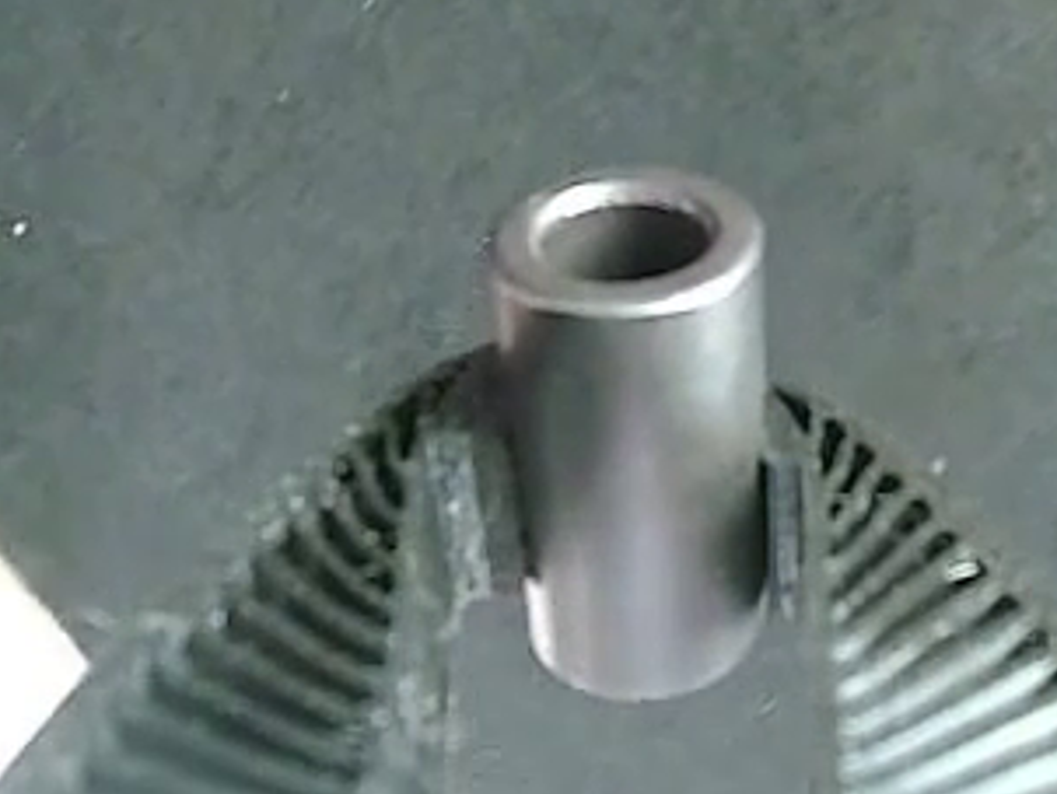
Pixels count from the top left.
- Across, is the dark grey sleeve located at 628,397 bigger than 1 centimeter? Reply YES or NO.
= YES
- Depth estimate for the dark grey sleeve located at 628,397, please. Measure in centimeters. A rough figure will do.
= 11
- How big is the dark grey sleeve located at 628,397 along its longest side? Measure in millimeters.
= 42
